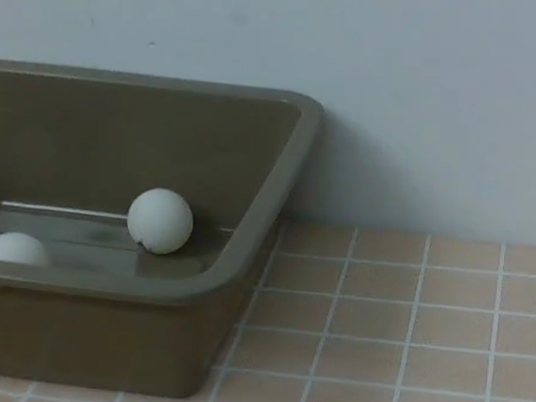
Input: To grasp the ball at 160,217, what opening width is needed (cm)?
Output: 4.0 cm.
